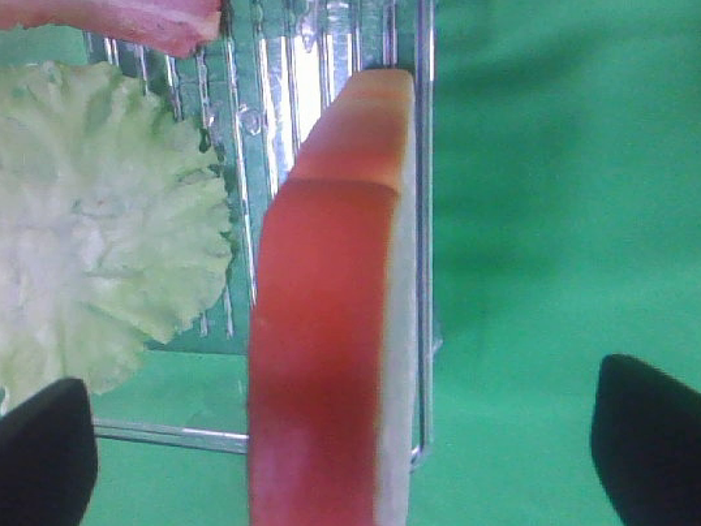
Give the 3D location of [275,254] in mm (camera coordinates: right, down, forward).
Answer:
(-11, -1, 98)

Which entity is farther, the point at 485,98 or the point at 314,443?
the point at 485,98

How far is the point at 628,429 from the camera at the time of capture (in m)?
0.11

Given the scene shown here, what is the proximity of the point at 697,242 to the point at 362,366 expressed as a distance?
0.16 meters

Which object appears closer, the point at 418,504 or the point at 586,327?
the point at 586,327

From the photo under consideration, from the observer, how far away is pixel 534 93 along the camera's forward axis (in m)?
0.21

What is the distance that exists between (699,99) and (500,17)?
0.06 metres

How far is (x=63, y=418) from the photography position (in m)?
0.11

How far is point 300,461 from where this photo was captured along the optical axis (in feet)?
0.32

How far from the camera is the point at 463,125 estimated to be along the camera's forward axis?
0.703 feet

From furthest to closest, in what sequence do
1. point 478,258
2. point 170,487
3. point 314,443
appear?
point 170,487, point 478,258, point 314,443

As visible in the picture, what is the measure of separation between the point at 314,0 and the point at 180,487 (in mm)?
218

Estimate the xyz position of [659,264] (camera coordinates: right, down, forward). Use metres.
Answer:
(0.101, 0.001, 0.217)

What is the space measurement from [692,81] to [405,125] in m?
0.11

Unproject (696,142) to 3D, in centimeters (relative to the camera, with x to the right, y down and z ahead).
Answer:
(10.5, -3.7, 20.2)

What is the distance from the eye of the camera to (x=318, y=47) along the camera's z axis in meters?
0.21

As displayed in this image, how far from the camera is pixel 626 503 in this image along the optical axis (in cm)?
11.3

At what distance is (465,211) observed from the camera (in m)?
0.22

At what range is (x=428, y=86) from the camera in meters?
0.21

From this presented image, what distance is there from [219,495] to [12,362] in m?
0.12

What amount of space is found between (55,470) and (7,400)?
0.394 feet

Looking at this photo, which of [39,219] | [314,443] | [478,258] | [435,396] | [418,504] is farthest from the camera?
[418,504]
